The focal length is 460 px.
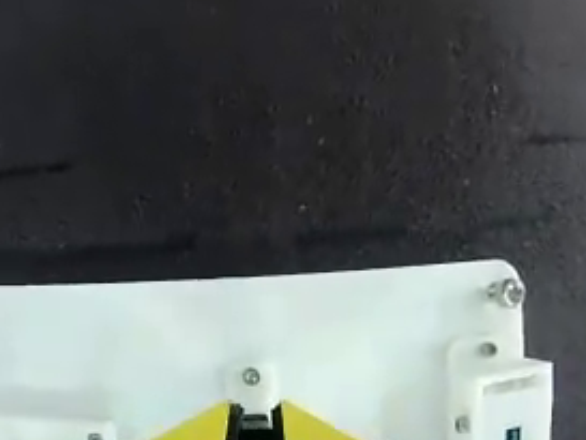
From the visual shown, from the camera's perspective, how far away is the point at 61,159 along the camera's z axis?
0.145 metres

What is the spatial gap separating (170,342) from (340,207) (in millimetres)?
69

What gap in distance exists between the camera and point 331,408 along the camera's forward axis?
0.130 metres

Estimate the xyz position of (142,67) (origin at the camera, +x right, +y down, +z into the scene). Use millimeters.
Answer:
(-54, -56, 153)

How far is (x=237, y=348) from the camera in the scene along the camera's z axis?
0.131 meters

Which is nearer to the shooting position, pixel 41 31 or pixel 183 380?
pixel 183 380

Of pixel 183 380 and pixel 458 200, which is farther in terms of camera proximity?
pixel 458 200

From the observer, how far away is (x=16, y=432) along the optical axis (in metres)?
0.115

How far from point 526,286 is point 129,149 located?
0.148 meters

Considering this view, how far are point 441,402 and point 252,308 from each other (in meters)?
0.068

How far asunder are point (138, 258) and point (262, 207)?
4.4cm

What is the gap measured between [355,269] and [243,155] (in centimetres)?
5.2

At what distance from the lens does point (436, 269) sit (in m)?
0.139

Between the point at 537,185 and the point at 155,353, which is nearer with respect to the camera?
the point at 155,353

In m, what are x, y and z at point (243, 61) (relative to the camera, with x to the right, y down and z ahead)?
(-0.017, -0.057, 0.156)

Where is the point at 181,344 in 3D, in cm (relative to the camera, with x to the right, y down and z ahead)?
(-3.3, 3.7, 13.0)

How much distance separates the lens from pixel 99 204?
0.143m

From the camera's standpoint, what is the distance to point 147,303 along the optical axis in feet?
0.431

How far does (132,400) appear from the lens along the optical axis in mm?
126

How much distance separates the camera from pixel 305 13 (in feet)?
0.528

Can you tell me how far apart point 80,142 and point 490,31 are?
6.57 inches
